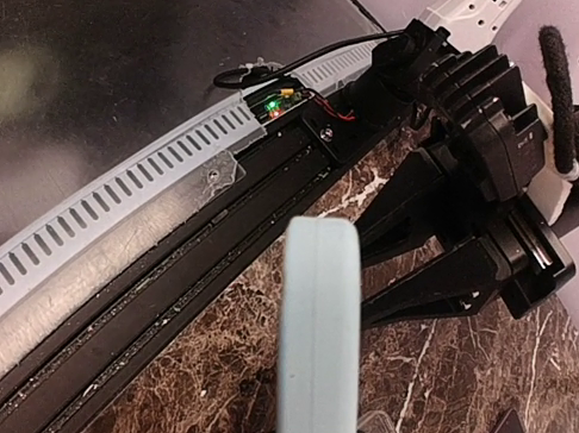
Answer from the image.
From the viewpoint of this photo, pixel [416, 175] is 0.176m away.
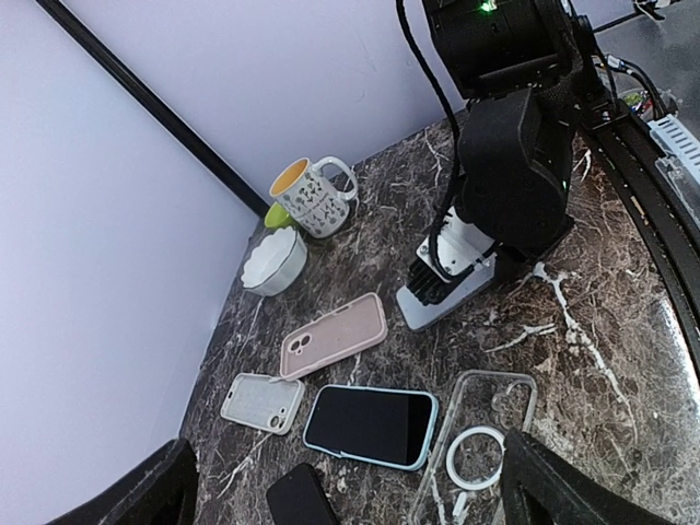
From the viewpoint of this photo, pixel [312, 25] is 0.628m away.
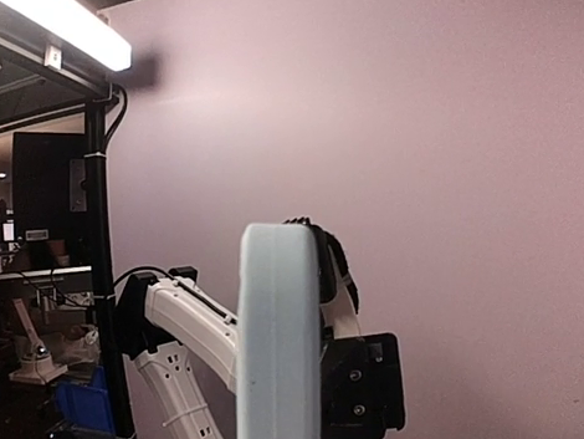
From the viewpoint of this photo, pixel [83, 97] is 0.678m away.
